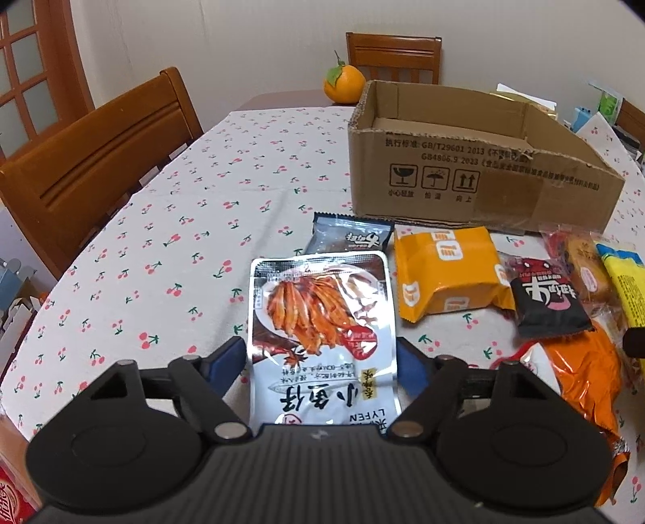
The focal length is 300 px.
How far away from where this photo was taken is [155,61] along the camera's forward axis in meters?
1.093

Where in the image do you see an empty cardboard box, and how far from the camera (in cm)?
[476, 189], 19.7 cm

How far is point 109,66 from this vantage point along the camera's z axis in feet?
3.568

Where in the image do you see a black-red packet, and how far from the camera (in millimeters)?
[548, 298], 142 millimeters

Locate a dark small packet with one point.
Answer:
(350, 238)

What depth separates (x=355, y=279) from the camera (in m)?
0.154

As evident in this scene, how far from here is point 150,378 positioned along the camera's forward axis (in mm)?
83

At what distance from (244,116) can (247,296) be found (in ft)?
1.420

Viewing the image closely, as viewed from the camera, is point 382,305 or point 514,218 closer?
point 382,305

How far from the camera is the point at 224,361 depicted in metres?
0.115

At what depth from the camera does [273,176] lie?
0.305m

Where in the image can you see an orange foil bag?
(581, 375)

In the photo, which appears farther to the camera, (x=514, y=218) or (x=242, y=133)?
(x=242, y=133)

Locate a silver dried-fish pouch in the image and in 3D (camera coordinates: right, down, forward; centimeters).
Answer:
[320,322], at (0.1, 2.5, 14.5)

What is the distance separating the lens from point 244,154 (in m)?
0.358

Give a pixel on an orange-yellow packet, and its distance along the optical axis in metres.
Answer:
(443, 274), 0.162 metres

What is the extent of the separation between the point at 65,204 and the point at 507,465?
45.1cm

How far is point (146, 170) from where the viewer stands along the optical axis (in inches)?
16.65

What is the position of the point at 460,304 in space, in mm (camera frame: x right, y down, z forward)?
(84, 20, 165)

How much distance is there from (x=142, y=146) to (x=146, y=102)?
0.082 metres

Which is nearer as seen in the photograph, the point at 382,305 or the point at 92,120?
the point at 382,305

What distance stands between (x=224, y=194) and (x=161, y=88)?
32.7 cm

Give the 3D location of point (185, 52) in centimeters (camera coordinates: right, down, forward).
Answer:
(-64.9, -105.5, 106.0)
